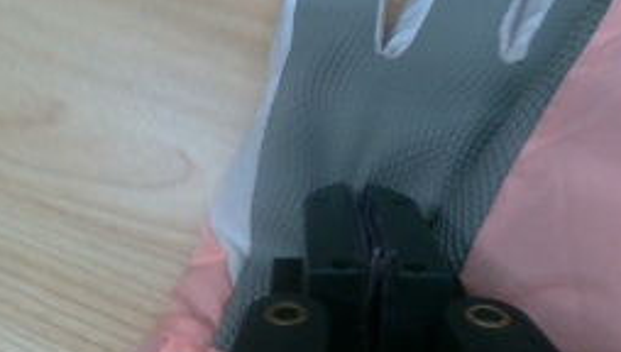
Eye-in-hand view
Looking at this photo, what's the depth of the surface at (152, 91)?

Roughly 5.9 in

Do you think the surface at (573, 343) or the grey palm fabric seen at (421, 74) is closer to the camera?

The surface at (573, 343)

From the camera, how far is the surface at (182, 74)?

Roughly 5.9 in

